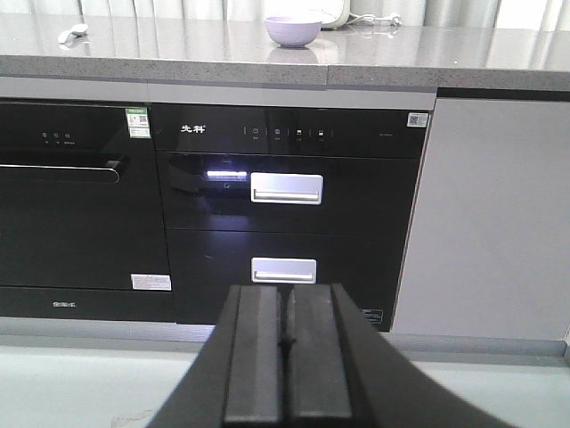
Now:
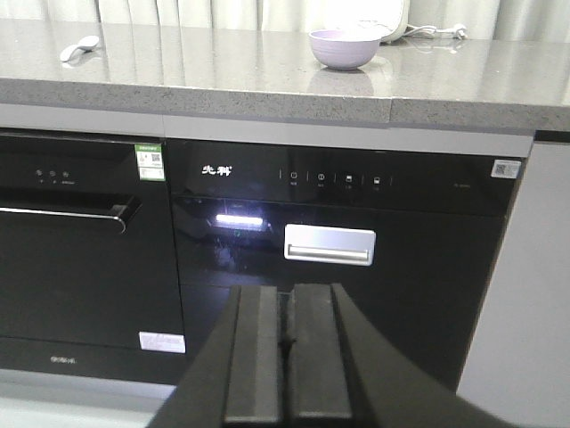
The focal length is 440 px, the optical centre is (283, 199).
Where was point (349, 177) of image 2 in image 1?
[299, 131]
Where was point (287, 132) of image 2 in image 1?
[248, 95]
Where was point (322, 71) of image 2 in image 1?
[277, 49]
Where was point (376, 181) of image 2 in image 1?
[320, 133]
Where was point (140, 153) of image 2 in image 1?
[129, 115]
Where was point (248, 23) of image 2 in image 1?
[215, 15]
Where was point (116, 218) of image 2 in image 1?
[111, 169]
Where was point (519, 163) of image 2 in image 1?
[427, 115]
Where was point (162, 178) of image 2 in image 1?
[148, 136]
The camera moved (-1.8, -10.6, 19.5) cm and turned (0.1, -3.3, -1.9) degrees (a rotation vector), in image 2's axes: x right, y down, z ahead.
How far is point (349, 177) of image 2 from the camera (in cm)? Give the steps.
In image 1: (299, 131)
Lens distortion: small
Without the rotation = (299, 131) rotated by (-0.1, 3.3, 1.9) degrees = (327, 133)
Shift in y = 133 - 177 = -44 px
Pixels from centre = 133 - 199 = -66 px
Depth = (focal length × move down - pixels from centre × move ahead) / shift = (440 × (-10.6) - (-66) × 19.5) / (-44) = (-4664 - (-1287)) / (-44) = -3377 / (-44) = 76.8 cm
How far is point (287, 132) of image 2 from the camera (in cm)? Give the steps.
In image 1: (248, 95)
Lens distortion: small
Without the rotation = (248, 95) rotated by (-0.1, 3.3, 1.9) degrees = (277, 95)
Shift in y = 95 - 132 = -37 px
Pixels from centre = 95 - 199 = -104 px
Depth = (focal length × move down - pixels from centre × move ahead) / shift = (440 × (-10.6) - (-104) × 19.5) / (-37) = (-4664 - (-2028)) / (-37) = -2636 / (-37) = 71.2 cm
